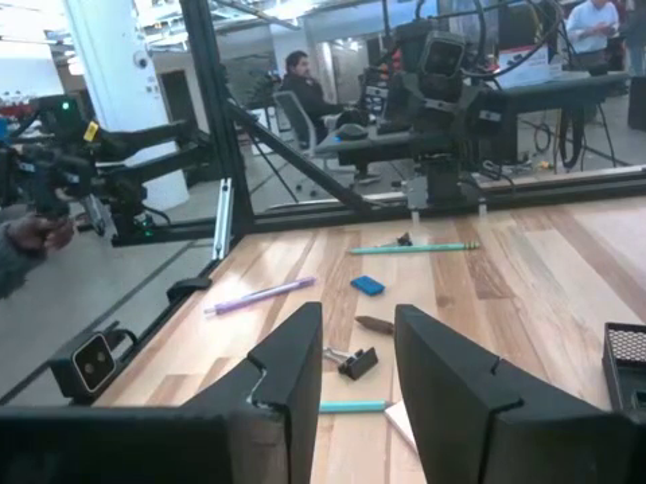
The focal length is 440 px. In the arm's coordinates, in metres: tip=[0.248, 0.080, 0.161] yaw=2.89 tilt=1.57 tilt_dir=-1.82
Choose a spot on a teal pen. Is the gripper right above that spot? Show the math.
Teal pen: at (368, 405)
Going straight down, the gripper lands: below the picture
Gap right in the picture ≈ 0.006 m
Gap up in the picture ≈ 0.178 m
Picture right, in the arm's axes = (cos(yaw), sin(yaw)) = (cos(2.89), sin(2.89)) = (-0.969, 0.249)
Picture up, in the arm's axes = (-sin(yaw), cos(yaw)) = (-0.249, -0.969)
Move = gap right · picture right + gap up · picture up = 0.006 · (-0.969, 0.249) + 0.178 · (-0.249, -0.969) = (-0.050, -0.171) m
Goal = tip + move = (0.248, 0.080) + (-0.050, -0.171) = (0.198, -0.091) m
Length of the move = √((-0.050)² + (-0.171)²) = 0.178 m
Lined up (within 0.02 m)? 0.178 ≥ 0.02, so no
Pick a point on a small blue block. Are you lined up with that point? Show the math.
Small blue block: at (365, 284)
Going straight down, the gripper lands: below the picture
Gap right in the picture ≈ 0.025 m
Gap up in the picture ≈ 0.383 m
Picture right, in the arm's axes = (cos(yaw), sin(yaw)) = (cos(2.89), sin(2.89)) = (-0.969, 0.249)
Picture up, in the arm's axes = (-sin(yaw), cos(yaw)) = (-0.249, -0.969)
Move = gap right · picture right + gap up · picture up = 0.025 · (-0.969, 0.249) + 0.383 · (-0.249, -0.969) = (-0.120, -0.365) m
Goal = tip + move = (0.248, 0.080) + (-0.120, -0.365) = (0.128, -0.285) m
Length of the move = √((-0.120)² + (-0.365)²) = 0.384 m
Lined up (within 0.02 m)? 0.384 ≥ 0.02, so no
